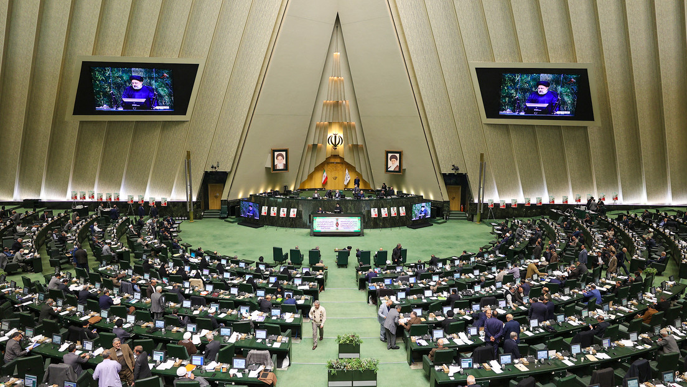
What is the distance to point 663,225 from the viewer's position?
24641mm

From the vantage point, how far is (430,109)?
101 ft

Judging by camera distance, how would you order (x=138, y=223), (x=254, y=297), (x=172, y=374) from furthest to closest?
(x=138, y=223) > (x=254, y=297) > (x=172, y=374)

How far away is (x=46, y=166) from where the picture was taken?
31.3 m

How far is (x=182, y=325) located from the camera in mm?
12336

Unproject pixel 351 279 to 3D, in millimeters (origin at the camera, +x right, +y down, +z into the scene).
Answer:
(334, 3403, 18906)

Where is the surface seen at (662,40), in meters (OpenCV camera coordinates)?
(17.28, -8.31, 25.77)

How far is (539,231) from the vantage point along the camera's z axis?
24.3 metres

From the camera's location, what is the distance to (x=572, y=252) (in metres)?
20.2

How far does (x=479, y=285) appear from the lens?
50.8 feet

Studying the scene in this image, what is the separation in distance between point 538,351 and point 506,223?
59.5ft

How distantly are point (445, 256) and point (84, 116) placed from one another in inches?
906

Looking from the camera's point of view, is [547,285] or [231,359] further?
[547,285]

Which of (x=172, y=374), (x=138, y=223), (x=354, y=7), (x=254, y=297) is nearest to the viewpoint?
(x=172, y=374)

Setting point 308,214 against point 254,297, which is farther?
point 308,214

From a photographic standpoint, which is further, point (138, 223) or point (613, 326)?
point (138, 223)

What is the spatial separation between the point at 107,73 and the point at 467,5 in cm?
2173

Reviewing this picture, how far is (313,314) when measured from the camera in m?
12.9

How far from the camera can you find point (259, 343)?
11445 mm

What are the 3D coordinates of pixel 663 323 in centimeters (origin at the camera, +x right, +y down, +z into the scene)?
(822, 335, 1223)

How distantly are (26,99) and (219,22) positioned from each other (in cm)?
1218

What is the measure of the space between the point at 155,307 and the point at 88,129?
22.1 metres

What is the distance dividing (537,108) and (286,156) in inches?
681
